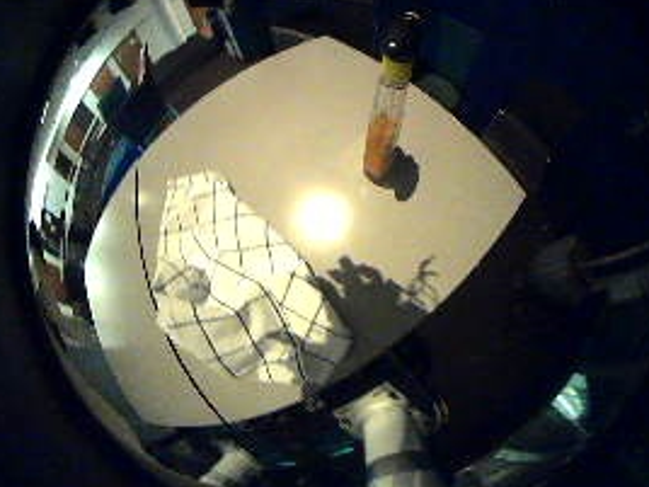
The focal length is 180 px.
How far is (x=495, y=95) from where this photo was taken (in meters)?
0.560

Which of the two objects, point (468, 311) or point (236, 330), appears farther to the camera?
point (468, 311)

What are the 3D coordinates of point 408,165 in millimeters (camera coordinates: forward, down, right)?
(286, -140, 151)

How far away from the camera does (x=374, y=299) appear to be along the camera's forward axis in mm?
269

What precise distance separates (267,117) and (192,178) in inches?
8.97

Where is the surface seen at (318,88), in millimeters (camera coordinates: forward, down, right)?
(354, -382, -31)

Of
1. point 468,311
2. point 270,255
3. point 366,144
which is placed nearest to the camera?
point 366,144

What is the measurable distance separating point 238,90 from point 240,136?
0.226 meters

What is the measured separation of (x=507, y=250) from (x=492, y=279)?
0.262m

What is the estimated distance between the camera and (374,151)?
0.751 ft

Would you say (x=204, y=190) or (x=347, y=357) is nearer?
(x=347, y=357)

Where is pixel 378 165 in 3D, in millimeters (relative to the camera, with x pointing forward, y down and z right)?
(257, -121, 84)

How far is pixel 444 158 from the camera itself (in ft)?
0.898

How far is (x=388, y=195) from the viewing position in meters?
0.286

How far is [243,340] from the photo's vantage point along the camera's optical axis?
0.231 meters

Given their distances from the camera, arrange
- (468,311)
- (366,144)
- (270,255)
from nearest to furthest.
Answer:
(366,144)
(270,255)
(468,311)

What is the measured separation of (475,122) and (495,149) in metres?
0.534

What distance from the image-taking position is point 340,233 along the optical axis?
0.292 metres

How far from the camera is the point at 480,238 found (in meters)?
0.244

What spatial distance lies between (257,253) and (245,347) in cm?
14.5

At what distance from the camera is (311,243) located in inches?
11.76

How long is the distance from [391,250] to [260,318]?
0.719 ft
